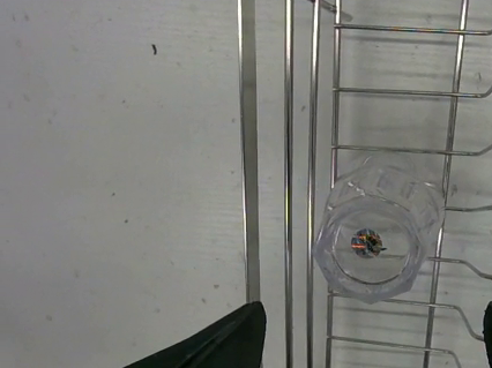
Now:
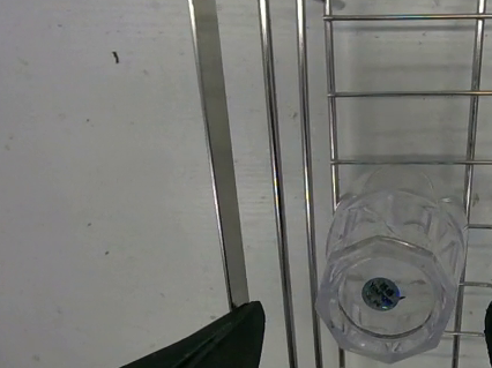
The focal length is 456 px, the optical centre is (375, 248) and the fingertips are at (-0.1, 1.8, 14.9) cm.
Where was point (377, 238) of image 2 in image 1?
[367, 196]
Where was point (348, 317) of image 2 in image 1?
[339, 266]
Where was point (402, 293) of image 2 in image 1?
[384, 245]
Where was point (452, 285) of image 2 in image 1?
[426, 242]
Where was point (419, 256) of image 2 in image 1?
[401, 214]
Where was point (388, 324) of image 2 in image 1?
[371, 273]
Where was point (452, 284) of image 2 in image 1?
[426, 241]
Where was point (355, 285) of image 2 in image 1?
[346, 236]
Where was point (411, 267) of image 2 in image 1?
[393, 222]
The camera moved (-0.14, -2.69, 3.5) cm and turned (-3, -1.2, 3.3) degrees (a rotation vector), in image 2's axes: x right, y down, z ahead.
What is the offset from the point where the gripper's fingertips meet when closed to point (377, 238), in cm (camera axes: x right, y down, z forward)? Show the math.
In image 1: (367, 196)
Lens distortion: small
Corrected for the turn = (367, 196) rotated by (3, 1.2, -3.3) degrees = (373, 172)
Disparity in y = 172 − 238 = -66 px
Pixels from centre = 172 − 248 = -76 px
Depth = (focal length × move down − pixels from centre × move ahead) ÷ disparity = (456 × (-2.69) − (-76) × 3.5) ÷ (-66) = (-1226.64 − (-266)) ÷ (-66) = -960.64 ÷ (-66) = 14.6 cm
Right of the camera = (x − centre x) × depth ÷ focal length = (377 − 375) × 14.6 ÷ 456 = 0.1 cm
Down from the camera = (y − centre y) × depth ÷ focal length = (238 − 248) × 14.6 ÷ 456 = -0.3 cm
From the fingertips = (right, down, depth) − fingertips = (0.1, -0.3, 14.6) − (-0.1, 1.8, 14.9) = (0.2, -2.1, -0.3) cm
Between the fingers? maybe
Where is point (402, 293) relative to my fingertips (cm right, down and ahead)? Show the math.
In image 1: (384, 245)
Lens distortion: small
Corrected for the turn = (384, 245) rotated by (3, 1.2, -3.3) degrees = (393, 220)
Disparity in y = 220 − 293 = -73 px
Pixels from centre = 220 − 248 = -28 px
Depth = (focal length × move down − pixels from centre × move ahead) ÷ disparity = (456 × (-2.69) − (-28) × 3.5) ÷ (-73) = (-1226.64 − (-98)) ÷ (-73) = -1128.64 ÷ (-73) = 15.5 cm
Right of the camera = (x − centre x) × depth ÷ focal length = (402 − 375) × 15.5 ÷ 456 = 0.9 cm
Down from the camera = (y − centre y) × depth ÷ focal length = (293 − 248) × 15.5 ÷ 456 = 1.5 cm
From the fingertips = (right, down, depth) − fingertips = (0.9, 1.5, 15.5) − (-0.1, 1.8, 14.9) = (1.0, -0.3, 0.6) cm
Between the fingers? maybe
